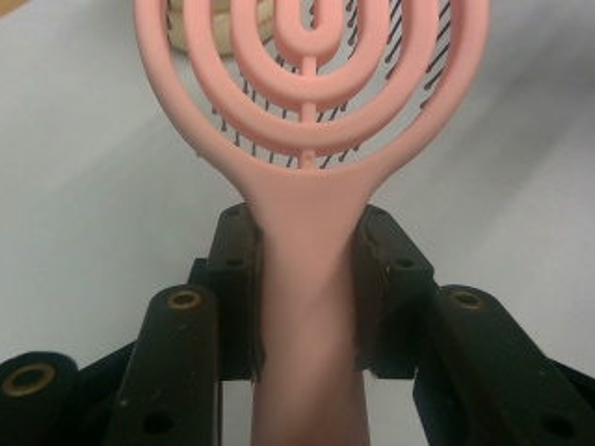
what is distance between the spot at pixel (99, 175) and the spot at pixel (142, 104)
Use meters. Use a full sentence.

Between the spot at pixel (99, 175) and the spot at pixel (142, 104), the distance is 0.056 meters.

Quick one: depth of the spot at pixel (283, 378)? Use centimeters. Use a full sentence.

Measured from the camera, the spot at pixel (283, 378) is 7.6 centimeters away.

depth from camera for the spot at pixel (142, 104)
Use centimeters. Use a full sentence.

Along the camera's viewing axis, the spot at pixel (142, 104) is 25.0 centimeters out.

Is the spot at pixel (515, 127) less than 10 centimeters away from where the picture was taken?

no

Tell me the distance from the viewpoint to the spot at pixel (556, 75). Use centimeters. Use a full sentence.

The depth of the spot at pixel (556, 75) is 26.4 centimeters.

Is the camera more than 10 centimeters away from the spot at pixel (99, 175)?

yes

